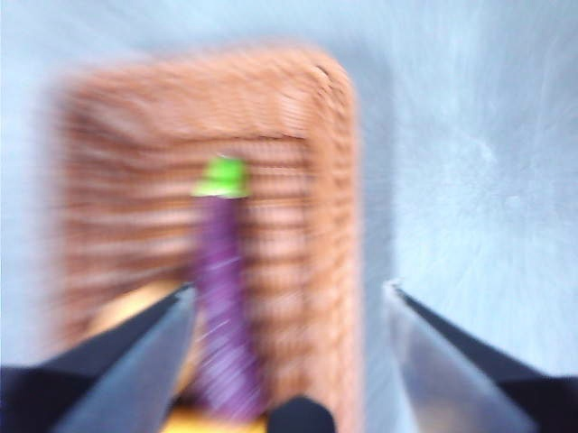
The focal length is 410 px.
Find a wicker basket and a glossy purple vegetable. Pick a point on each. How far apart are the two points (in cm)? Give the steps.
Wicker basket: at (145, 125), depth ≈ 28.8 cm
Glossy purple vegetable: at (228, 388), depth ≈ 6.1 cm
Gap in the image plane ≈ 13.1 cm
Depth gap = 28.8 - 6.1 = 22.7 cm
Total distance = √(gap in the image plane² + depth gap²) = √(13.1² + 22.7²) = 26.2 cm
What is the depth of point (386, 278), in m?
0.273
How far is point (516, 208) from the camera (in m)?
0.257
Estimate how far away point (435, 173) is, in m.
0.268
